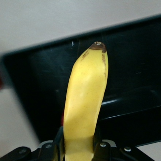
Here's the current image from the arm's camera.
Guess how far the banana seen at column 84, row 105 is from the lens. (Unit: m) 0.131 m
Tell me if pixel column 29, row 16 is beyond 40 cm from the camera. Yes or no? no
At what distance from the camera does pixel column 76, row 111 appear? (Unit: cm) 13.3 cm
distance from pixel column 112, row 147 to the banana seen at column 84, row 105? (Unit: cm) 4.4 cm
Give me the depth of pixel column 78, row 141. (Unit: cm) 13.7 cm
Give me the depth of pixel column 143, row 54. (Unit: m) 0.311 m
